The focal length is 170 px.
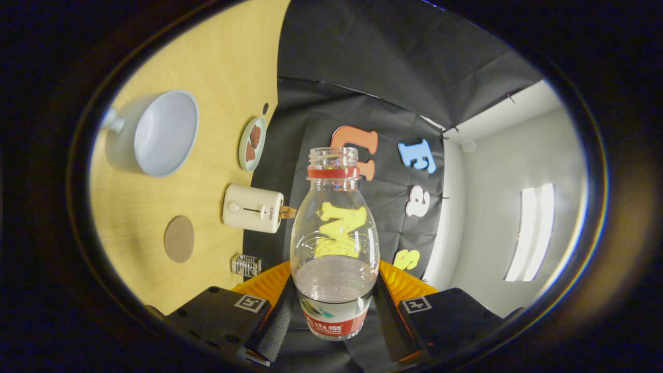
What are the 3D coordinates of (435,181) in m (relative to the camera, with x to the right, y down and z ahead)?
(0.847, -0.114, 1.265)

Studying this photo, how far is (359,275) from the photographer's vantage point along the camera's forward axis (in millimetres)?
90

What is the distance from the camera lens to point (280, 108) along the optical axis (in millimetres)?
832

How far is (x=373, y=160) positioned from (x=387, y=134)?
0.278 meters

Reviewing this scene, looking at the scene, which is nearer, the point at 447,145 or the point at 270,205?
the point at 270,205

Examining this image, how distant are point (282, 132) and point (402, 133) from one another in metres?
0.857

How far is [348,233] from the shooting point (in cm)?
9.1

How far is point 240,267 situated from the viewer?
47.5 centimetres

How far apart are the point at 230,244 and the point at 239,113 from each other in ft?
1.590

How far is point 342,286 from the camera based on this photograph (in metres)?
0.088

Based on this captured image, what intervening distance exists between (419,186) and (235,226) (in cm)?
121.6

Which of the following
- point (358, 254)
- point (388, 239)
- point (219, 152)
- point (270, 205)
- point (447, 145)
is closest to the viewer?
point (358, 254)

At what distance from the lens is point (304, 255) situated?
0.092 m

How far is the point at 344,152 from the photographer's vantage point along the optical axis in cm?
9.0

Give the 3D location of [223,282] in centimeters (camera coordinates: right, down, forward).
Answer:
(-35.7, 32.7, 37.5)

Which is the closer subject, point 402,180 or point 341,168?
point 341,168

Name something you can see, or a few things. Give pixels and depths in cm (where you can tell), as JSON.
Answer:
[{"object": "cup", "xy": [158, 132]}, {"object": "wooden table", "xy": [228, 62]}, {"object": "open-necked bottle", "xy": [334, 243], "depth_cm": 8.9}, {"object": "cream toaster", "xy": [253, 207], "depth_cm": 41.0}, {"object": "round coaster", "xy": [179, 239]}]

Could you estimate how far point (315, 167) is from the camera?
9.3 centimetres
